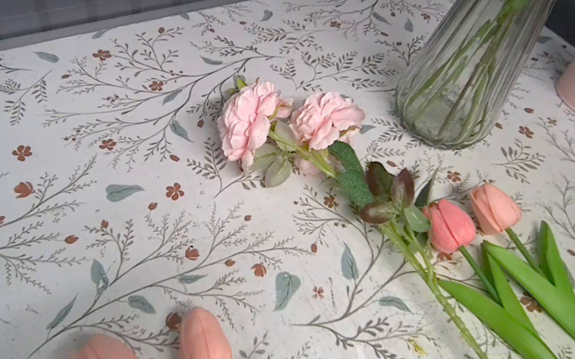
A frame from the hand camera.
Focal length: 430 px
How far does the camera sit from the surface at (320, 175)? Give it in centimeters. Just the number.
42.1

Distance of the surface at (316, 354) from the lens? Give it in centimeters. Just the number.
32.0

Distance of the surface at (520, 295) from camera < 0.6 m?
Yes

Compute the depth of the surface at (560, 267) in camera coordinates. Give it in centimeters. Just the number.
39.8

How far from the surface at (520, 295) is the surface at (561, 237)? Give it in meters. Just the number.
0.087

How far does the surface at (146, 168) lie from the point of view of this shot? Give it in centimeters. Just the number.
38.2

